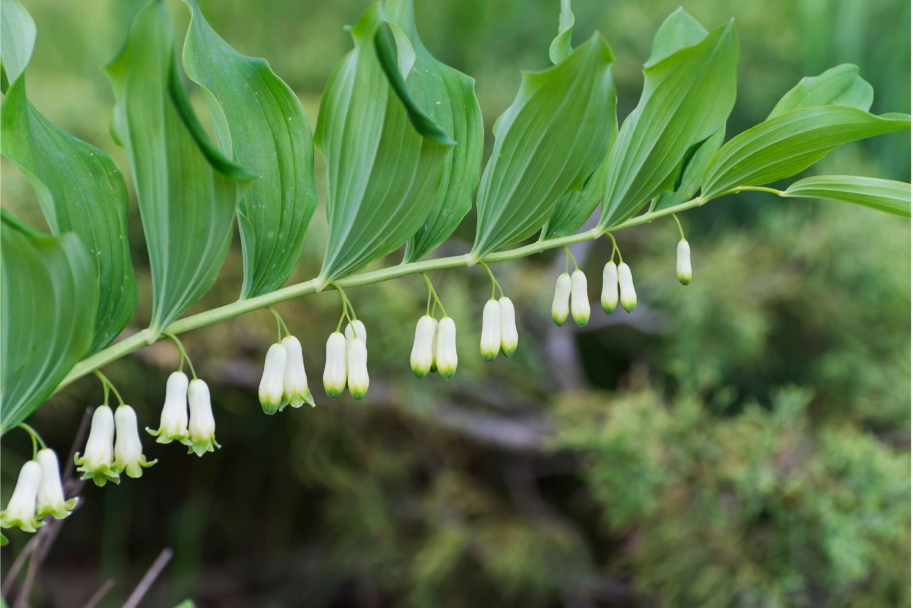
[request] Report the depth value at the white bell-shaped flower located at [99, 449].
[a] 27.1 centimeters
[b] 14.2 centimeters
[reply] [a] 27.1 centimeters
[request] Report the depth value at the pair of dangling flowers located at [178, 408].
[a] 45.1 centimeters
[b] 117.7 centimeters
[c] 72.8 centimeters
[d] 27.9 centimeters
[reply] [d] 27.9 centimeters
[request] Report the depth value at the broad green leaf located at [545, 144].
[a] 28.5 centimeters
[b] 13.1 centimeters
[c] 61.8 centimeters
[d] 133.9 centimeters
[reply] [a] 28.5 centimeters
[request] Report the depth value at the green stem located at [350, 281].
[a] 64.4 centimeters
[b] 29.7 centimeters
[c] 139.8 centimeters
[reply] [b] 29.7 centimeters
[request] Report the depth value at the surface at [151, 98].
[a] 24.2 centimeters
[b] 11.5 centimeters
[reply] [a] 24.2 centimeters
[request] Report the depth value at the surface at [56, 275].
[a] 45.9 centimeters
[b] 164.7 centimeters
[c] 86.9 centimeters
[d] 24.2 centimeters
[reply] [d] 24.2 centimeters
